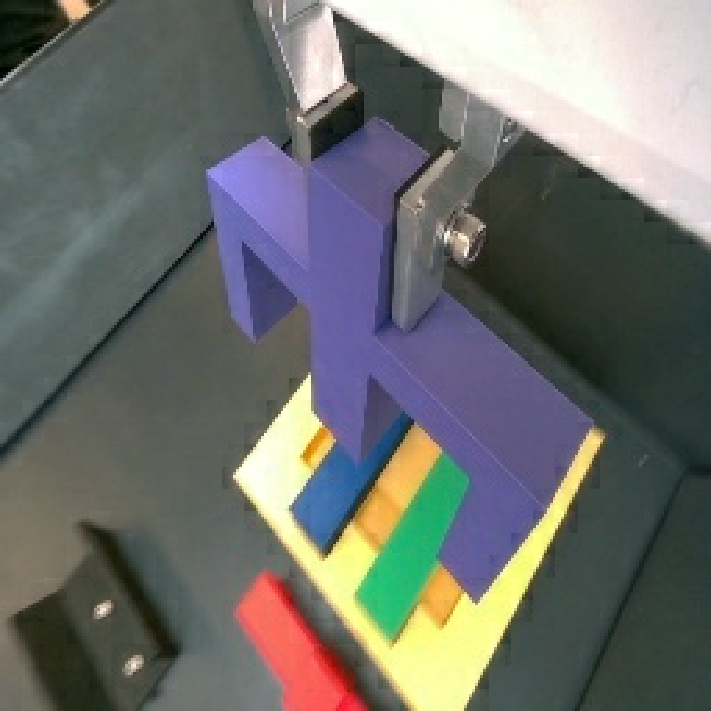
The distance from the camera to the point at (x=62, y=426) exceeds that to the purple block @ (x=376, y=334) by 0.337m.
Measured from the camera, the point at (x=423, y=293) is 0.126m away.
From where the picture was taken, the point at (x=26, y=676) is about 0.357m away.
